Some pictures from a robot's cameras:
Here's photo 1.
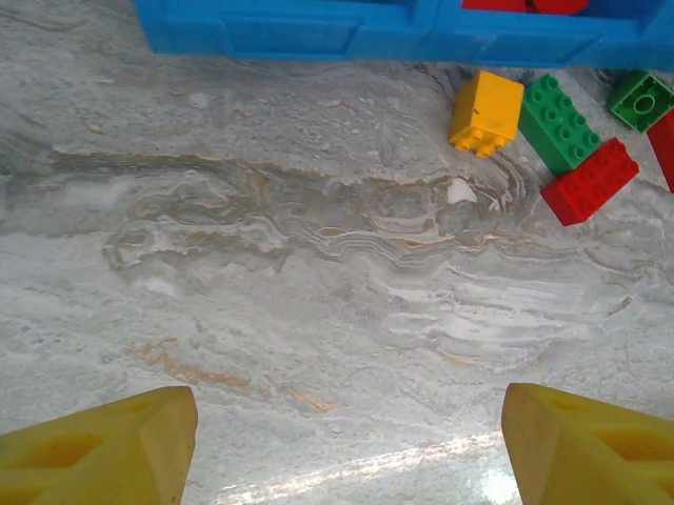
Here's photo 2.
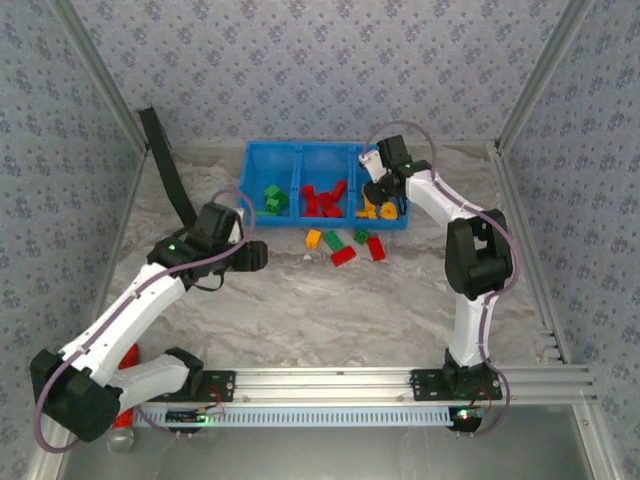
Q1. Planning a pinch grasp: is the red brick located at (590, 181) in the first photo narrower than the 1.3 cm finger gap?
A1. Nope.

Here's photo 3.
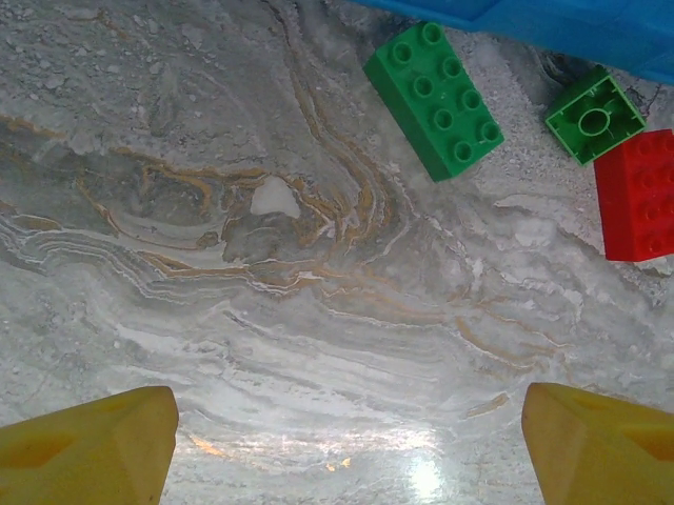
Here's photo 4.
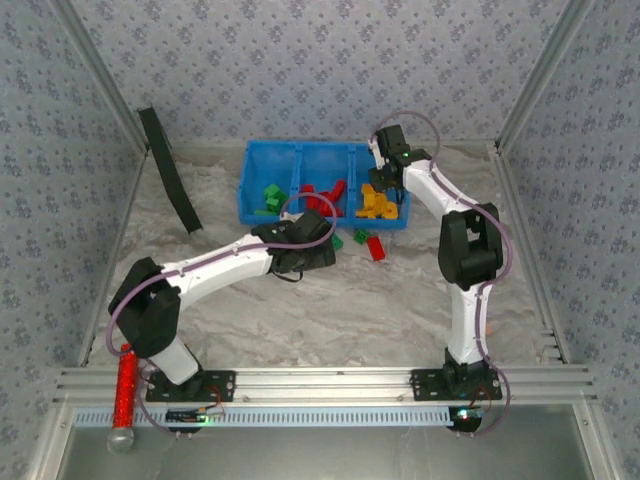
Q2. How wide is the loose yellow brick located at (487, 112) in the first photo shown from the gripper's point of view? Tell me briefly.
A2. 4.4 cm wide.

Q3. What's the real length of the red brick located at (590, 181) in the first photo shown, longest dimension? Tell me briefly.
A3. Around 6.7 cm long.

